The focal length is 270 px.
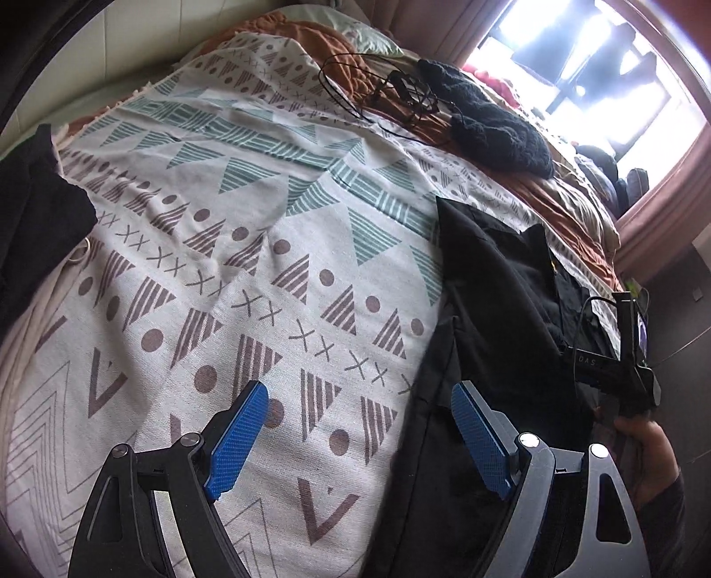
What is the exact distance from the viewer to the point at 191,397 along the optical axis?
0.131 meters

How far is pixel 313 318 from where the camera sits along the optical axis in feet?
0.654

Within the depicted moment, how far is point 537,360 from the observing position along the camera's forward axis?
227mm

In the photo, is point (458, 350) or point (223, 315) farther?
point (458, 350)

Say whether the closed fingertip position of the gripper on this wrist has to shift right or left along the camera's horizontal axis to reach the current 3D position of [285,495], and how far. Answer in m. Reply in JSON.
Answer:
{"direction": "left", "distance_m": 0.041}

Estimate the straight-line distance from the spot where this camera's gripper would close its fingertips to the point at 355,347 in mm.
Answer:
73

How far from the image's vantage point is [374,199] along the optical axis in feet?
1.057

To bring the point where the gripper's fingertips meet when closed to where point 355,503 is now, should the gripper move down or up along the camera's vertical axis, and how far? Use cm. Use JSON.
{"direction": "down", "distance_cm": 8.5}

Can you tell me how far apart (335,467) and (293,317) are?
10.4cm

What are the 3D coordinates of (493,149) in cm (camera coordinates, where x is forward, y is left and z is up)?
(52.6, -33.1, 38.9)

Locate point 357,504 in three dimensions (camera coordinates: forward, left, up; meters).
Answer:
(0.138, 0.000, -0.121)

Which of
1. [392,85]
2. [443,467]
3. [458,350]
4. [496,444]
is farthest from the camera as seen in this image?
[392,85]

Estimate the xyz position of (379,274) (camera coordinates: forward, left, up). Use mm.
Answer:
(256, -21, 31)

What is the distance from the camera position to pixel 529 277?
14.10 inches

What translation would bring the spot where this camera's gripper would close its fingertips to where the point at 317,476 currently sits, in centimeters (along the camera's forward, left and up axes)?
(0.9, 2.3, -6.5)

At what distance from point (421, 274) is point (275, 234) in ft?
0.500

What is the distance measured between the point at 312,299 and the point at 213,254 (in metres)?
0.088

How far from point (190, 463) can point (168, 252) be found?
18.3 centimetres

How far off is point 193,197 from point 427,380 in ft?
0.872

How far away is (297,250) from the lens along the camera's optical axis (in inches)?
8.56

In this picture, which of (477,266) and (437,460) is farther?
(477,266)

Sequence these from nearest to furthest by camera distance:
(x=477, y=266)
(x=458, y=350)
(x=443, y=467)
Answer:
(x=443, y=467)
(x=458, y=350)
(x=477, y=266)

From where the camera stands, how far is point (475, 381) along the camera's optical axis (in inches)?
8.61

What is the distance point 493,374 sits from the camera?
9.07 inches

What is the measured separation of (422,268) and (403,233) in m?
0.054

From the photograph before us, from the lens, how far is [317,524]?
0.123 meters

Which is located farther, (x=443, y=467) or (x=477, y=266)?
(x=477, y=266)
